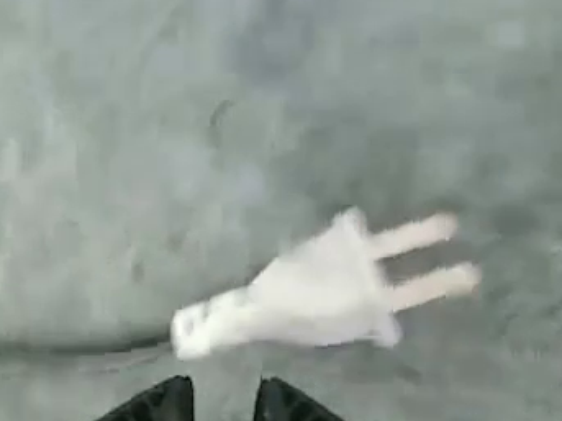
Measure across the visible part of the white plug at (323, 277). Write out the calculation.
Physical size ~ 2.3 cm
Endpoints: (321, 233), (327, 344)
Size in pixels = sqrt((327 - 321)**2 + (344 - 233)**2) = 111 px
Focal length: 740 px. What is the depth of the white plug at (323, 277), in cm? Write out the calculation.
Depth = focal length * physical size / size in pixels = 740 * 2.3 / 111 = 15.3 cm
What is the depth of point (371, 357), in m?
0.149
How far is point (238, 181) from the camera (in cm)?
13.5
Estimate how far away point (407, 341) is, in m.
0.147
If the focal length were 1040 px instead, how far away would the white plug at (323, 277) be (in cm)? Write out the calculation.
Depth = focal length * physical size / size in pixels = 1040 * 2.3 / 111 = 21.5 cm
